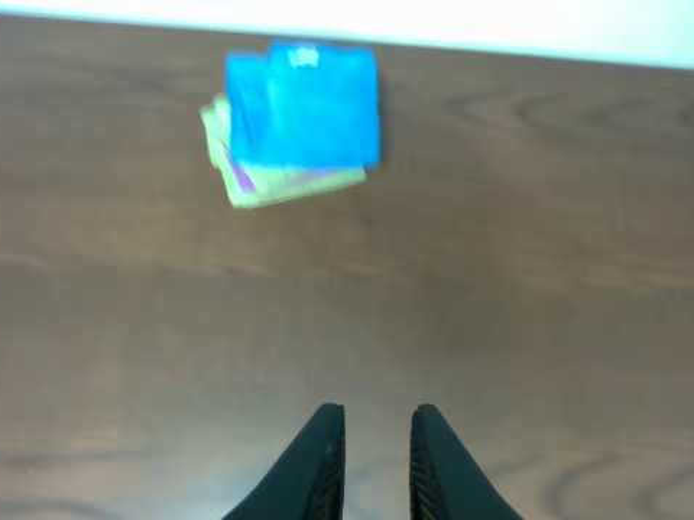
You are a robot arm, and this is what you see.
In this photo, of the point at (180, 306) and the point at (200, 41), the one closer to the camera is the point at (180, 306).
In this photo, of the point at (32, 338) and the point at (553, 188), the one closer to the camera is the point at (32, 338).
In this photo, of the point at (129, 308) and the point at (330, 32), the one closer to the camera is the point at (129, 308).
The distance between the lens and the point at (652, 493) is 44.9 centimeters.
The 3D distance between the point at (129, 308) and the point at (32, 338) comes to 9.7 centimeters.
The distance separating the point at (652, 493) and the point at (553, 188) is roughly 35.0 centimeters.
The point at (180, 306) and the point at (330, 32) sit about 42.0 centimeters from each other.
